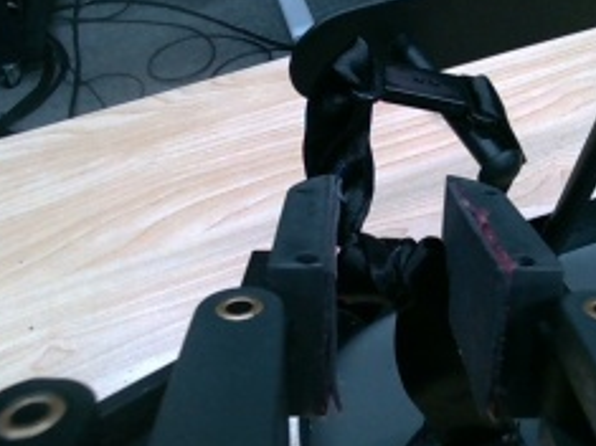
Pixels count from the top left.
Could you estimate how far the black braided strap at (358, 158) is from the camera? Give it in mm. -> 105
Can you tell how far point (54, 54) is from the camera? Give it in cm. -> 144.7
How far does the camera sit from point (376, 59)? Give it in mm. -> 98
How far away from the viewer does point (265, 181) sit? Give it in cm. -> 34.6
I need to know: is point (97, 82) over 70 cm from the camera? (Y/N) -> Y
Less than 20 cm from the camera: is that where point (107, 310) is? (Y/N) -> N
